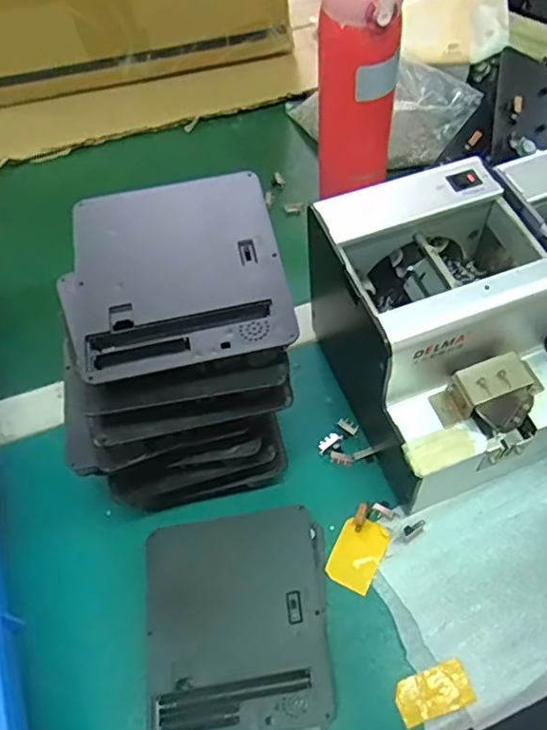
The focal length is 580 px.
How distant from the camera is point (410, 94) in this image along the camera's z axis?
59.2 centimetres

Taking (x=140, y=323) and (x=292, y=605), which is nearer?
(x=140, y=323)

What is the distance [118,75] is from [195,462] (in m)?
0.496

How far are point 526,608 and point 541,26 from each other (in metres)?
0.620

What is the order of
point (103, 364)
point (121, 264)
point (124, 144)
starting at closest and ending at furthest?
point (103, 364) < point (121, 264) < point (124, 144)

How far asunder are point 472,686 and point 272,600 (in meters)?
0.139

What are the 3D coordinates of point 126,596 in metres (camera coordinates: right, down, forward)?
(-0.098, 0.160, 0.403)

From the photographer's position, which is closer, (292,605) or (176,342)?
(176,342)

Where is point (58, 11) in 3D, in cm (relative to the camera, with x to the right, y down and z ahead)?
(-20.6, -34.4, 63.0)

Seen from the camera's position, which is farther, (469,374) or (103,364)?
(469,374)

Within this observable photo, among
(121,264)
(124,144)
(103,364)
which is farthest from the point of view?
(124,144)

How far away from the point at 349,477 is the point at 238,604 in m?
0.120

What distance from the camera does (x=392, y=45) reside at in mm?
446

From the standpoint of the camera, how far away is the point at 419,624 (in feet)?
1.207

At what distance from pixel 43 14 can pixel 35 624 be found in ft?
1.860

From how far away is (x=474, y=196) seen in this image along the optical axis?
0.373 metres

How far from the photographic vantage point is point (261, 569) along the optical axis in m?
0.376

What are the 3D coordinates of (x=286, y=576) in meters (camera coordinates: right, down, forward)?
(0.009, 0.138, 0.371)

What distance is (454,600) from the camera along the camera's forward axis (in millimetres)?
373

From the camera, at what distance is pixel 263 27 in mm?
675

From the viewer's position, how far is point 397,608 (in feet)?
1.229

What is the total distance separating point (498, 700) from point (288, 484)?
7.83 inches

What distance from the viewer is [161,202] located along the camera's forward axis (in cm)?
37.6
